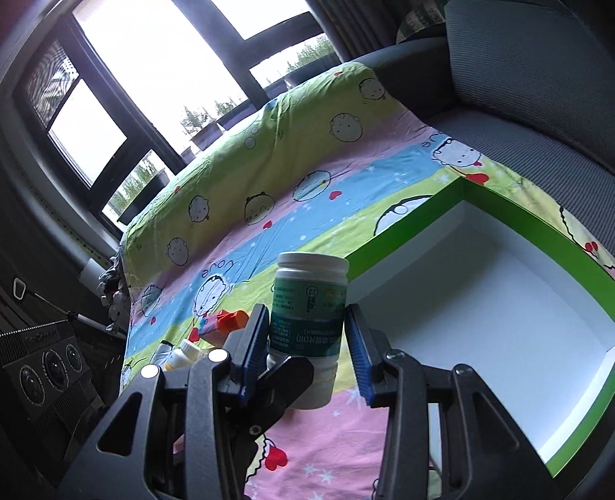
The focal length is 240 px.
Tell me how far into the scene point (x=320, y=270) sits, measured from the camera. Use a full sentence.
Along the camera's viewing axis, point (x=320, y=270) is 110 mm out.
distance camera point (x=310, y=61)
Use a full sentence.
Along the camera's viewing axis, point (x=310, y=61) is 1013 mm out.
How much farther off is point (x=157, y=182) than point (x=192, y=204)? Use a full sentence.
How much farther point (x=157, y=182) is than point (x=192, y=204) from the camera: 569 mm.
What distance is there between point (x=127, y=305) and point (x=198, y=299)? Use a full sentence.
The vector from point (x=127, y=305) to point (x=198, y=299) has a length of 506 mm.
